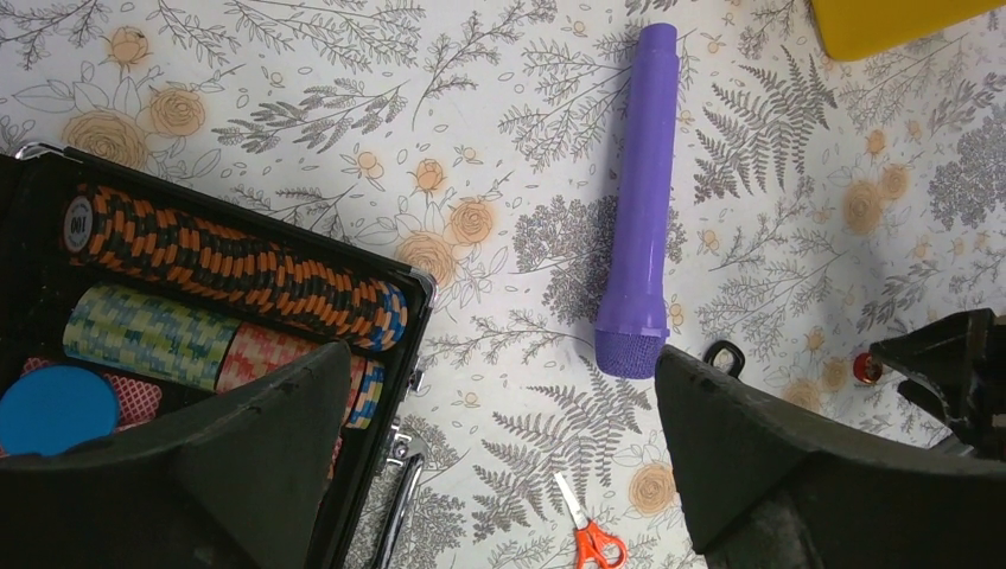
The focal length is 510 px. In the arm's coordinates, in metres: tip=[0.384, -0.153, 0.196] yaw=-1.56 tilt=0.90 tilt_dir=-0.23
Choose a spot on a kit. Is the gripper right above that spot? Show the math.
Kit: pixel (172, 293)
Where the gripper would land: (426, 320)
Gap right in the picture ≈ -0.131 m
Gap up in the picture ≈ 0.014 m
Picture right, in the arm's axes = (cos(yaw), sin(yaw)) = (cos(-1.56), sin(-1.56)) = (0.011, -1.000)
Picture up, in the arm's axes = (-sin(yaw), cos(yaw)) = (1.000, 0.011)
Move = gap right × picture right + gap up × picture up = -0.131 × (0.011, -1.000) + 0.014 × (1.000, 0.011) = (0.013, 0.131) m
Goal = tip + move = (0.384, -0.153) + (0.013, 0.131) = (0.397, -0.022) m
Distance to move = √(0.013² + 0.131²) = 0.132 m
Lined up (within 0.02 m)? 0.132 ≥ 0.02, so no
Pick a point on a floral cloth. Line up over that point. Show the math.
Floral cloth: pixel (407, 123)
Where the gripper would land: (426, 320)
Gap right in the picture ≈ -0.008 m
Gap up in the picture ≈ 0.119 m
Picture right, in the arm's axes = (cos(yaw), sin(yaw)) = (cos(-1.56), sin(-1.56)) = (0.011, -1.000)
Picture up, in the arm's axes = (-sin(yaw), cos(yaw)) = (1.000, 0.011)
Move = gap right × picture right + gap up × picture up = -0.008 × (0.011, -1.000) + 0.119 × (1.000, 0.011) = (0.119, 0.009) m
Goal = tip + move = (0.384, -0.153) + (0.119, 0.009) = (0.503, -0.144) m
Distance to move = √(0.119² + 0.009²) = 0.119 m
Lined up already (within 0.02 m)? 0.119 ≥ 0.02, so no
